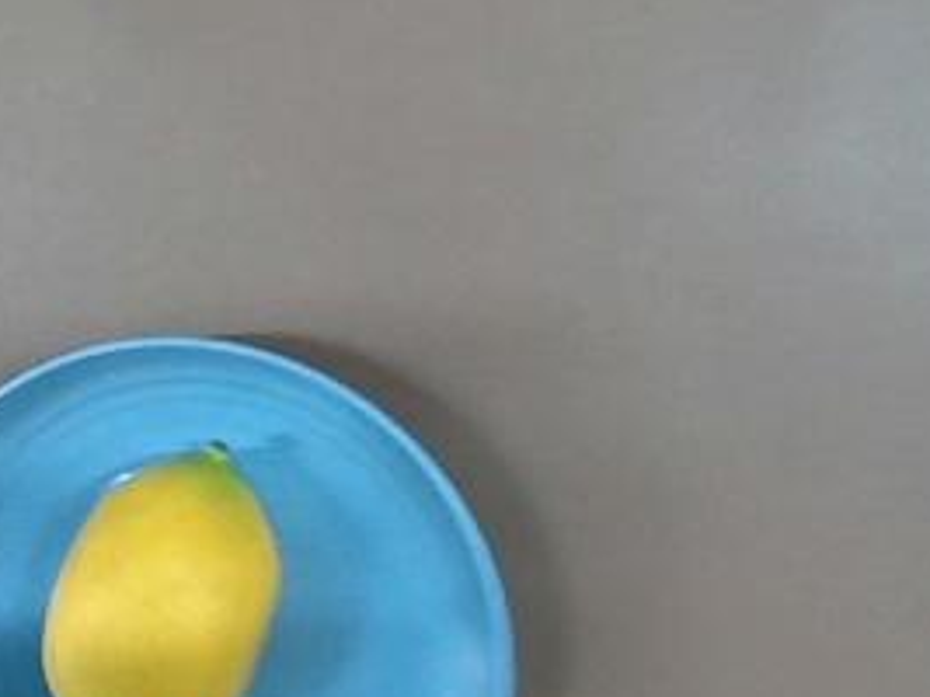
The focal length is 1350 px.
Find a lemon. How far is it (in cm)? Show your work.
Location: (158, 604)
Edges: (70, 550), (263, 647)
Span in pixels = √((263 - 70)² + (647 - 550)²) = 216 px
True span ≈ 5.9 cm
Depth = focal length · true span / span in pixels = 1350 · 5.9 / 216 = 36.9 cm
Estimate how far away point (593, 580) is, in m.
0.418
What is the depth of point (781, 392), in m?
0.404
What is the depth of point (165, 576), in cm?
36.3
